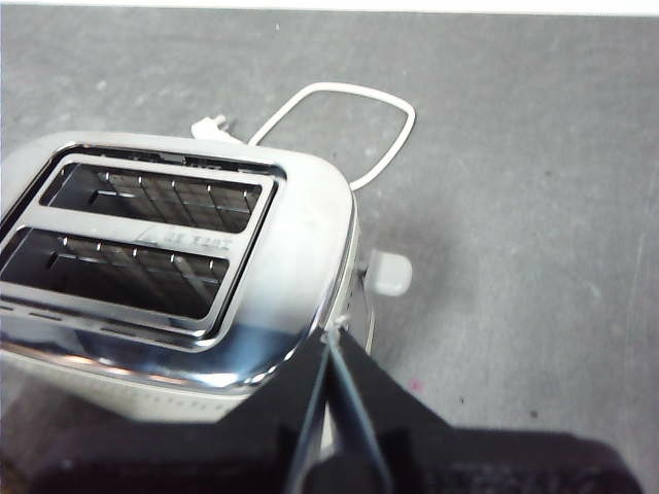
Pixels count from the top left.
Tell me the distance from the camera to the spot at pixel x=254, y=337. A rough figure will do.
about 22 cm
The spot at pixel x=420, y=183 or the spot at pixel x=246, y=80: which one is nearer the camera?
the spot at pixel x=420, y=183
For this image, determine the depth of the spot at pixel x=456, y=313. A rough figure will do.
about 41 cm
